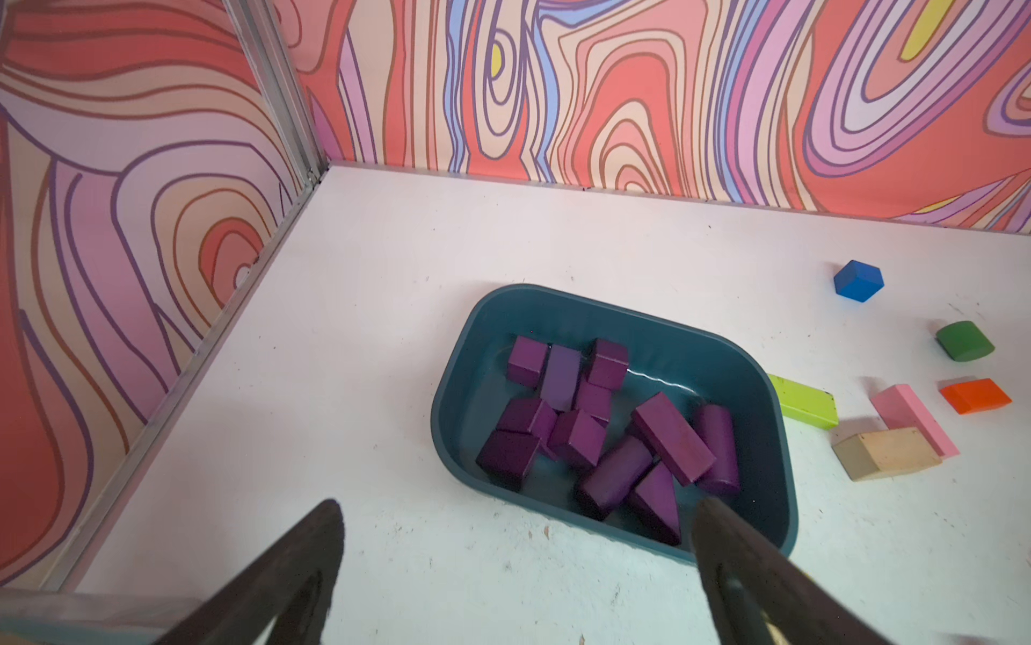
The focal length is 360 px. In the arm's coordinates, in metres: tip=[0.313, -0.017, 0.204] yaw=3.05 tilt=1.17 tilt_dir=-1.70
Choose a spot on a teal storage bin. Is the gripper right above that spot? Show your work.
Teal storage bin: at (689, 364)
Where the gripper would land: (490, 594)
Offset right in the picture ~ 0.170 m
Offset up in the picture ~ 0.155 m
Picture right, in the arm's axes = (cos(yaw), sin(yaw)) = (cos(3.05), sin(3.05)) = (-0.996, 0.091)
Picture up, in the arm's axes = (-sin(yaw), cos(yaw)) = (-0.091, -0.996)
Move = offset right * picture right + offset up * picture up = 0.170 * (-0.996, 0.091) + 0.155 * (-0.091, -0.996) = (-0.183, -0.139) m
New position = tip + move = (0.313, -0.017) + (-0.183, -0.139) = (0.130, -0.156) m
Distance to move = sqrt((-0.183)**2 + (-0.139)**2) = 0.230 m
Lined up (within 0.02 m)? 0.230 >= 0.02, so no
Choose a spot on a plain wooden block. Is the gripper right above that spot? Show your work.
Plain wooden block: at (886, 453)
Where the gripper would land: (490, 594)
Offset right in the picture ~ 0.314 m
Offset up in the picture ~ 0.085 m
Picture right, in the arm's axes = (cos(yaw), sin(yaw)) = (cos(3.05), sin(3.05)) = (-0.996, 0.091)
Picture up, in the arm's axes = (-sin(yaw), cos(yaw)) = (-0.091, -0.996)
Move = offset right * picture right + offset up * picture up = 0.314 * (-0.996, 0.091) + 0.085 * (-0.091, -0.996) = (-0.320, -0.056) m
New position = tip + move = (0.313, -0.017) + (-0.320, -0.056) = (-0.007, -0.073) m
Distance to move = sqrt((-0.320)**2 + (-0.056)**2) = 0.325 m
Lined up (within 0.02 m)? 0.325 >= 0.02, so no
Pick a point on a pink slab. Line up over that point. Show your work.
Pink slab: at (904, 410)
Where the gripper would land: (490, 594)
Offset right in the picture ~ 0.366 m
Offset up in the picture ~ 0.125 m
Picture right, in the arm's axes = (cos(yaw), sin(yaw)) = (cos(3.05), sin(3.05)) = (-0.996, 0.091)
Picture up, in the arm's axes = (-sin(yaw), cos(yaw)) = (-0.091, -0.996)
Move = offset right * picture right + offset up * picture up = 0.366 * (-0.996, 0.091) + 0.125 * (-0.091, -0.996) = (-0.376, -0.091) m
New position = tip + move = (0.313, -0.017) + (-0.376, -0.091) = (-0.063, -0.108) m
Distance to move = sqrt((-0.376)**2 + (-0.091)**2) = 0.387 m
Lined up before moving (within 0.02 m)? 0.387 >= 0.02, so no
